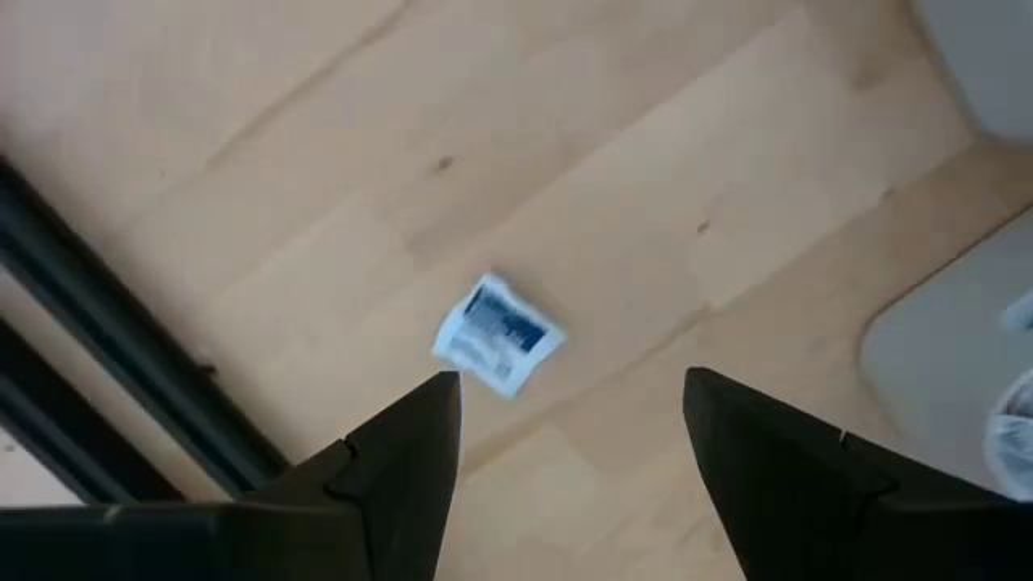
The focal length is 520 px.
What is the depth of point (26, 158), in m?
0.217
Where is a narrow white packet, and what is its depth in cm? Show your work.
Pixel: (501, 338)
Edge pixels: (456, 306), (533, 370)
Size in pixels = √((533 - 456)² + (370 - 306)²) = 100 px
True size ≈ 4.7 cm
Depth = focal length × true size / size in pixels = 520 × 4.7 / 100 = 24.4 cm
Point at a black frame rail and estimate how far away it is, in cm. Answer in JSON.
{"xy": [49, 257], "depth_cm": 21.4}
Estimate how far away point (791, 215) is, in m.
0.234
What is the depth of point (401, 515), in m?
0.070
